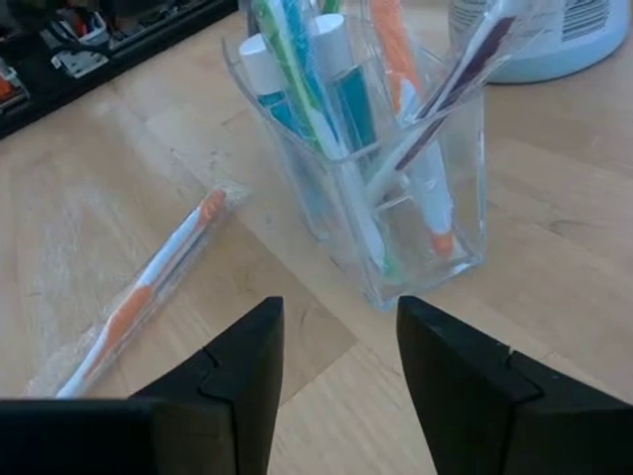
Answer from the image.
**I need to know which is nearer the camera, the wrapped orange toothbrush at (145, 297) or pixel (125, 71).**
wrapped orange toothbrush at (145, 297)

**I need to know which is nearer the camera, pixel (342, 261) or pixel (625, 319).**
pixel (625, 319)

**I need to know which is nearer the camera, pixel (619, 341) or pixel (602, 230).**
pixel (619, 341)

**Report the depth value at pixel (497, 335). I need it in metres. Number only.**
0.161

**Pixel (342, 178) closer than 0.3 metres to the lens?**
Yep

